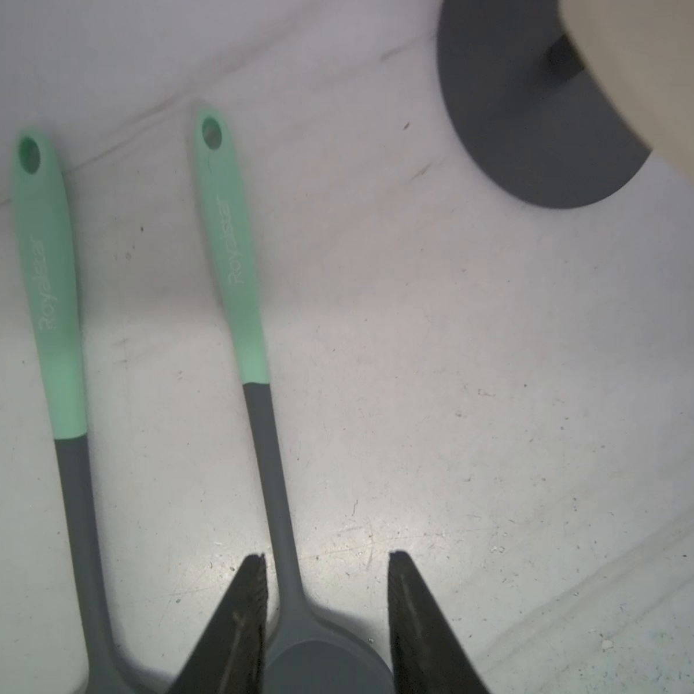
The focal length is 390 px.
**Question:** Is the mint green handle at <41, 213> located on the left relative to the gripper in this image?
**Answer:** Yes

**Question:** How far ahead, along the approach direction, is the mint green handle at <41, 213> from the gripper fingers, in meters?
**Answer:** 0.095 meters from the fingertips.

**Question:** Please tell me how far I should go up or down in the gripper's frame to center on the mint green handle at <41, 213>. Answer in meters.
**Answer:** Move the gripper 0.064 meters up.

